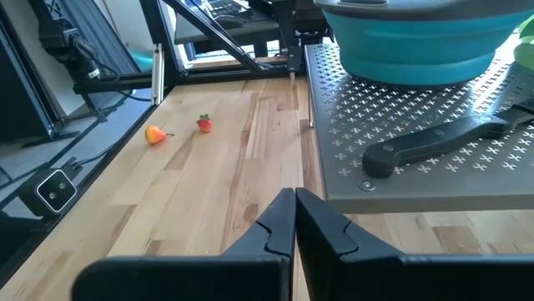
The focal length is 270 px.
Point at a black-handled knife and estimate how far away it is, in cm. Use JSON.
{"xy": [421, 145], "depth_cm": 16.0}
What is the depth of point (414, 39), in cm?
19.8
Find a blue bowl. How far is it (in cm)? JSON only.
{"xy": [395, 53], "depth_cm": 21.4}
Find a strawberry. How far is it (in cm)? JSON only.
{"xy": [204, 122], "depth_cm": 48.9}
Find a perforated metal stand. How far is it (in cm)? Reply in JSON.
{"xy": [477, 179], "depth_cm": 15.0}
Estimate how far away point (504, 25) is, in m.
0.189
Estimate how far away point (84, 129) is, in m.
2.402
